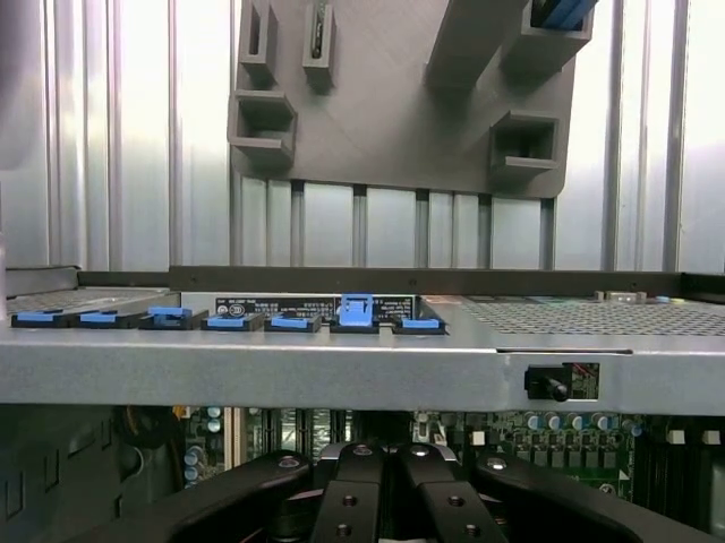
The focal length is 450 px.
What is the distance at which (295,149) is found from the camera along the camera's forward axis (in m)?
0.273

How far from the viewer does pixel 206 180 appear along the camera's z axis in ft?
0.914

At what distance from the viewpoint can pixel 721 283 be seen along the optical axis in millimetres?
238

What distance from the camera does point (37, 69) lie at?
10.78 inches

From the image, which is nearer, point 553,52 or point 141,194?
point 553,52

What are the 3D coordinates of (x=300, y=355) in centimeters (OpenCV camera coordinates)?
(-1.6, 2.1, 11.6)

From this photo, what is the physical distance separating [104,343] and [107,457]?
0.121 m

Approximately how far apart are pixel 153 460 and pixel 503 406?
214 mm

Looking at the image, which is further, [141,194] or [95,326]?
[141,194]

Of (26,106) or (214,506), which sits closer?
(214,506)

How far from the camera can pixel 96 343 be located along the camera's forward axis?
0.117 meters

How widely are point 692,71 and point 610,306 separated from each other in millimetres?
175

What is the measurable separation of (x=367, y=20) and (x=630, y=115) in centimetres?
17.5

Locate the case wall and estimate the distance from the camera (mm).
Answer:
(340, 375), 116 mm

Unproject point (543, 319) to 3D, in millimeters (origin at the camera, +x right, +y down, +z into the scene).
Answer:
(71, 17, 173)

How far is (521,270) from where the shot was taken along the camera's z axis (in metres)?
0.270

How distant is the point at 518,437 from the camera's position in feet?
0.877

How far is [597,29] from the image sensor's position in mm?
277
